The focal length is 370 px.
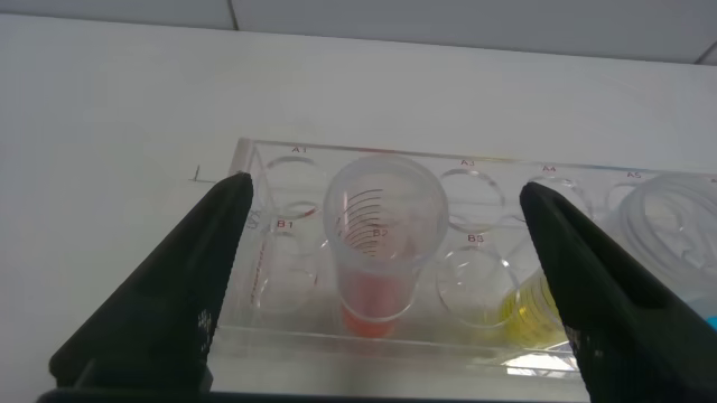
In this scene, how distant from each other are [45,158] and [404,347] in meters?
0.253

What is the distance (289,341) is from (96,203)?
0.480 ft

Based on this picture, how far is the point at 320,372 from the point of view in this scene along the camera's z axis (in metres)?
0.175

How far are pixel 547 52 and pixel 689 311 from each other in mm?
301

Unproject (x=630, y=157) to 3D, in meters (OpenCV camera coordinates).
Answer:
(0.193, -0.034, 0.253)

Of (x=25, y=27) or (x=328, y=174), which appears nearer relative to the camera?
(x=328, y=174)

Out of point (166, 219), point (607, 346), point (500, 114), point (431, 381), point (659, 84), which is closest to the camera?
point (607, 346)

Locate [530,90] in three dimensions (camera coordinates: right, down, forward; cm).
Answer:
(13.8, -9.1, 28.6)

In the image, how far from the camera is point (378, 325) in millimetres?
177

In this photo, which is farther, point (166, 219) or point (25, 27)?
point (25, 27)

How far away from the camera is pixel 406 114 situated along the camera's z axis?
26.6 centimetres

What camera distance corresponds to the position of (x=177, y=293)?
7.5 centimetres

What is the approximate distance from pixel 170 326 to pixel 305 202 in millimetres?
150

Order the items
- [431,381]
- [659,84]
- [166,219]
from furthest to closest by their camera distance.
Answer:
[659,84] → [166,219] → [431,381]

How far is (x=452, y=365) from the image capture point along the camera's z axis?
17.8 centimetres

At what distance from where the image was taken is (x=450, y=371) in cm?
17.7

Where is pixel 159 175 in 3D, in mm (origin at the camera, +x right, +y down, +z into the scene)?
(-125, -19, 230)

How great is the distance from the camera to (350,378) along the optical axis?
6.84 inches

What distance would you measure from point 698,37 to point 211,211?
1.302 feet

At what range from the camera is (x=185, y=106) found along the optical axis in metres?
0.260

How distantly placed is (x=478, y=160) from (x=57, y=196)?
0.264 m

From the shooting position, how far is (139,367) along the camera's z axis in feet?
0.205

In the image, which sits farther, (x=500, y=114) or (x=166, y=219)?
(x=500, y=114)
